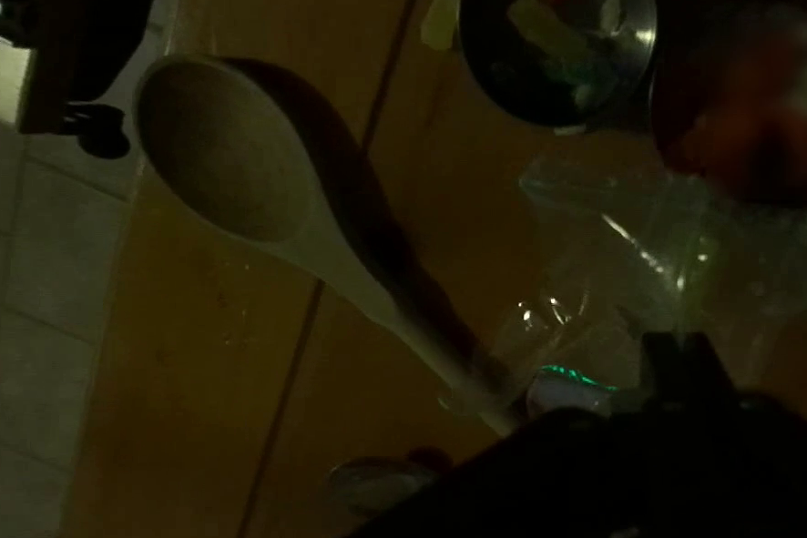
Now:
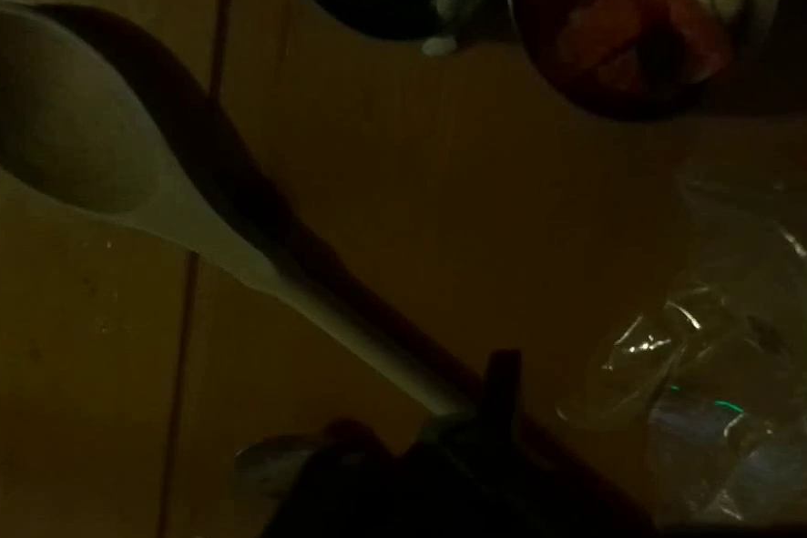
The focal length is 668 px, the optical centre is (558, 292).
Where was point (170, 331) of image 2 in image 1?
[286, 350]
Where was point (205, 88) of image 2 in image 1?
[358, 143]
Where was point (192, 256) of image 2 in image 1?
[319, 285]
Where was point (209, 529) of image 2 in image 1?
[285, 536]
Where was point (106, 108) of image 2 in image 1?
[271, 151]
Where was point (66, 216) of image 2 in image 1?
[215, 238]
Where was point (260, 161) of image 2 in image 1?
[393, 209]
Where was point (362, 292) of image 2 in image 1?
[464, 334]
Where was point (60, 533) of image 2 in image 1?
[147, 523]
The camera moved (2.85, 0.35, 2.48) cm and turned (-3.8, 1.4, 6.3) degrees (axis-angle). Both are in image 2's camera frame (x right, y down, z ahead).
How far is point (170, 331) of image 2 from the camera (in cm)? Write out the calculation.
Match in image 1: (286, 350)
Lens distortion: small
Corrected for the turn = (286, 350) rotated by (3.8, -1.4, -6.3) degrees = (274, 337)
Disparity in x = 274 - 170 = 104 px
Pixels from centre = 274 - 558 = -284 px
Depth = (focal length * move right - pixels from centre * move ahead) / disparity = (668 * 2.85 - (-284) * 2.48) / 104 = (1903.8 - (-704.32)) / 104 = 2608.12 / 104 = 25.1 cm
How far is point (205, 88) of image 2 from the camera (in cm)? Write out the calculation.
Match in image 1: (358, 143)
Lens distortion: small
Corrected for the turn = (358, 143) rotated by (3.8, -1.4, -6.3) degrees = (319, 119)
Disparity in x = 319 - 205 = 114 px
Pixels from centre = 319 - 558 = -239 px
Depth = (focal length * move right - pixels from centre * move ahead) / disparity = (668 * 2.85 - (-239) * 2.48) / 114 = (1903.8 - (-592.72)) / 114 = 2496.52 / 114 = 21.9 cm
